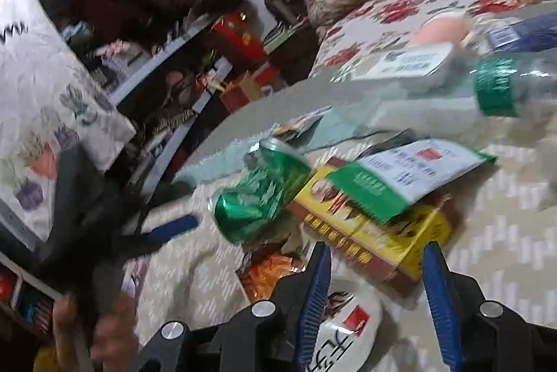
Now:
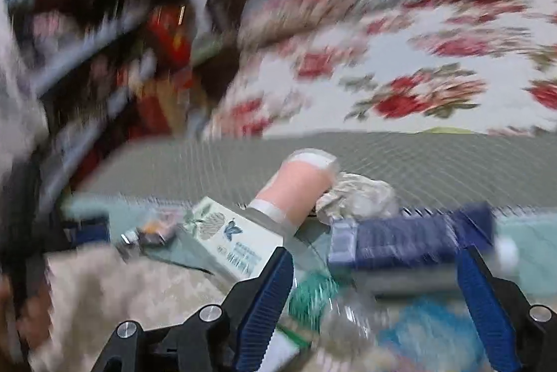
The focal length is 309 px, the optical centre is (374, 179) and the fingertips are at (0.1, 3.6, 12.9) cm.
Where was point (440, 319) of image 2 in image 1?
out of view
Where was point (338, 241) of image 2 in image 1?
[499, 36]
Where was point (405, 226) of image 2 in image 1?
[552, 17]
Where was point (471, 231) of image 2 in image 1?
out of view
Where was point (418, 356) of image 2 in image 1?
out of view
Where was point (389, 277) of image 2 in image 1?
[554, 52]
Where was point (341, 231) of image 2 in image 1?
[498, 32]
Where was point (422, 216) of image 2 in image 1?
out of view
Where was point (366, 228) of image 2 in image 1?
[519, 25]
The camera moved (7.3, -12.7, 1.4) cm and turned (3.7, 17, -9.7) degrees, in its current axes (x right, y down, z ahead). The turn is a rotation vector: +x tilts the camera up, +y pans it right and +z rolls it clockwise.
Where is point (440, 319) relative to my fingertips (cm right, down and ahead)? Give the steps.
In image 1: out of view, so can't triangulate
Estimated depth ≈ 17.5 cm
Right of the camera ≈ 4.2 cm
Down from the camera ≈ 8.7 cm
Offset = (right, down, depth) - fingertips = (4.2, 8.7, 17.5) - (0.1, 3.6, 12.9) = (4.1, 5.1, 4.6) cm
Is that point where the fingertips would close? no
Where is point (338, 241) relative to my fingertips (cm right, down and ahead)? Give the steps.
In image 1: (499, 36)
Lens distortion: too large to triangulate
Estimated depth ≈ 21.9 cm
Right of the camera = (x - centre x) · depth / focal length = (338 - 374) · 21.9 / 309 = -2.6 cm
Down from the camera = (y - centre y) · depth / focal length = (241 - 179) · 21.9 / 309 = 4.4 cm
Offset = (right, down, depth) - fingertips = (-2.6, 4.4, 21.9) - (0.1, 3.6, 12.9) = (-2.7, 0.8, 9.0) cm
Is that point where the fingertips would close? no
